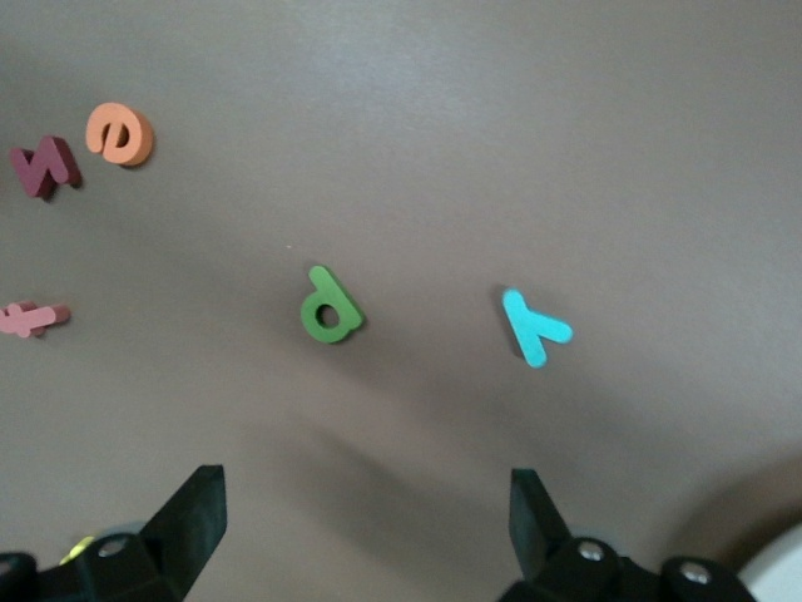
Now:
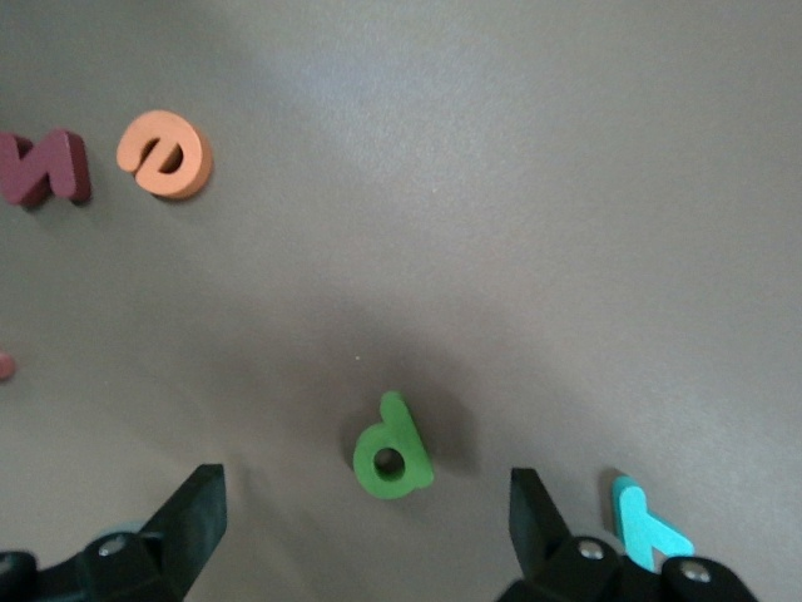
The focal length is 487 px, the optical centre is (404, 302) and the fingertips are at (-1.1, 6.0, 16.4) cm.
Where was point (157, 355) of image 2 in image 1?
[155, 280]
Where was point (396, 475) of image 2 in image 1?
[334, 323]
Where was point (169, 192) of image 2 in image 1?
[128, 160]
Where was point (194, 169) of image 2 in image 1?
[139, 139]
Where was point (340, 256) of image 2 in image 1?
[259, 176]
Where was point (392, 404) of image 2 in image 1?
[318, 274]
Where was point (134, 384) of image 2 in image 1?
[147, 304]
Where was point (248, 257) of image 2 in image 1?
[196, 193]
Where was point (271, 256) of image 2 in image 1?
[210, 188]
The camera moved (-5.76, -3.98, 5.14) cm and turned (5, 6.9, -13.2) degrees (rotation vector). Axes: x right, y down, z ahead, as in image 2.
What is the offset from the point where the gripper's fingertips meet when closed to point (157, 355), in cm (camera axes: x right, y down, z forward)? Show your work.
In image 1: (155, 280)
Lens distortion: small
With the camera's turn undone = (155, 280) rotated by (-5, -6.9, 13.2) degrees = (86, 255)
Disparity in y = 255 - 355 = -100 px
Pixels from centre = 255 - 302 = -47 px
Depth = (focal length * move down - pixels from centre * move ahead) / disparity = (487 * (-3.98) - (-47) * 5.14) / (-100) = (-1938.26 - (-241.58)) / (-100) = -1696.68 / (-100) = 17.0 cm
Right of the camera = (x - centre x) * depth / focal length = (157 - 404) * 17.0 / 487 = -8.6 cm
Down from the camera = (y - centre y) * depth / focal length = (355 - 302) * 17.0 / 487 = 1.9 cm
From the fingertips = (right, down, depth) - fingertips = (-8.6, 1.9, 17.0) - (-1.1, 6.0, 16.4) = (-7.5, -4.1, 0.6) cm
Between the fingers? no
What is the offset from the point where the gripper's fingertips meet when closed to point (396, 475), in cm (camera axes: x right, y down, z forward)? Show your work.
In image 1: (334, 323)
Lens distortion: small
With the camera's turn undone = (334, 323) rotated by (-5, -6.9, 13.2) degrees = (265, 343)
Disparity in y = 343 - 475 = -132 px
Pixels from centre = 343 - 302 = 41 px
Depth = (focal length * move down - pixels from centre * move ahead) / disparity = (487 * (-3.98) - 41 * 5.14) / (-132) = (-1938.26 - 210.74) / (-132) = -2149 / (-132) = 16.3 cm
Right of the camera = (x - centre x) * depth / focal length = (396 - 404) * 16.3 / 487 = -0.3 cm
Down from the camera = (y - centre y) * depth / focal length = (475 - 302) * 16.3 / 487 = 5.8 cm
From the fingertips = (right, down, depth) - fingertips = (-0.3, 5.8, 16.3) - (-1.1, 6.0, 16.4) = (0.8, -0.2, -0.1) cm
Between the fingers? yes
